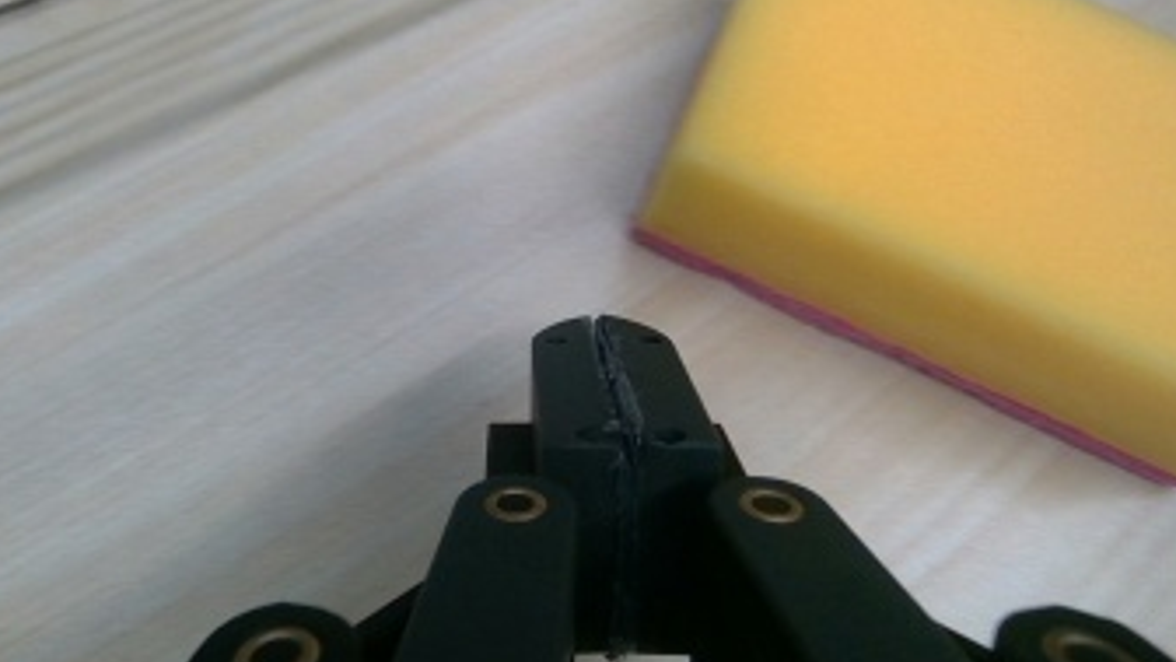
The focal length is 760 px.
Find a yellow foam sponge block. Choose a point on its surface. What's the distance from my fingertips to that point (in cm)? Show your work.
Where the fingertips would meet: at (593, 380), depth ≈ 11.4 cm
Yellow foam sponge block: at (967, 162), depth ≈ 12.2 cm
Ahead = object depth - fingertip depth = 12.2 - 11.4 = 0.8 cm
Right of the fingertips ≈ 6.1 cm
Down from the fingertips ≈ -3.4 cm
Total distance = √(ahead² + right² + down²) = √(0.8² + 6.1² + (-3.4)²) = 7.0 cm
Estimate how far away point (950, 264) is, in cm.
11.6
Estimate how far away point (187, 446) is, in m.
0.121
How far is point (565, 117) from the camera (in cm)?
15.1
